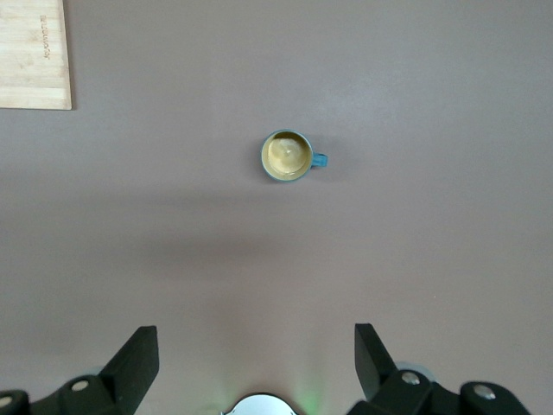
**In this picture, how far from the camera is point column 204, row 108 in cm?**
60.2cm from the camera.

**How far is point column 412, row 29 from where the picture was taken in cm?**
It's about 55.8cm away.

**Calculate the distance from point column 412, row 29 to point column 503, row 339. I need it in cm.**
Roughly 61.1cm in a straight line.

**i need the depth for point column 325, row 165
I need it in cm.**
Somewhere near 59.2cm.

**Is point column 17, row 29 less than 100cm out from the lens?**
yes

